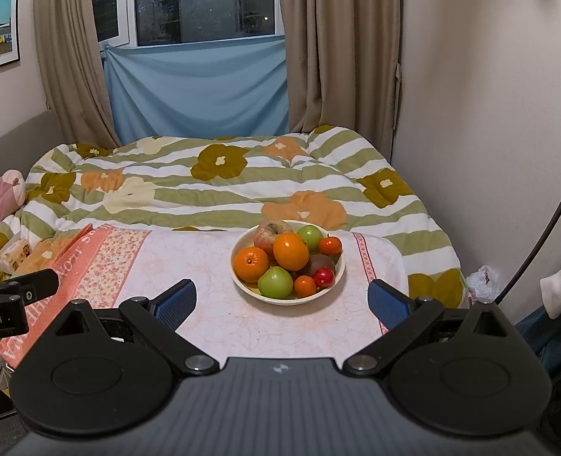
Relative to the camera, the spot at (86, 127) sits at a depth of 1352 millimetres.
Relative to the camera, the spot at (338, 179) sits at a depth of 1021 millimetres.
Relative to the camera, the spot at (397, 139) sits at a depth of 1446 millimetres.
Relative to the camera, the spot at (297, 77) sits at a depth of 1269 millimetres.
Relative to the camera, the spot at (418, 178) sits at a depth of 1277 millimetres.
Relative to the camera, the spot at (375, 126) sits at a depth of 1489 millimetres.
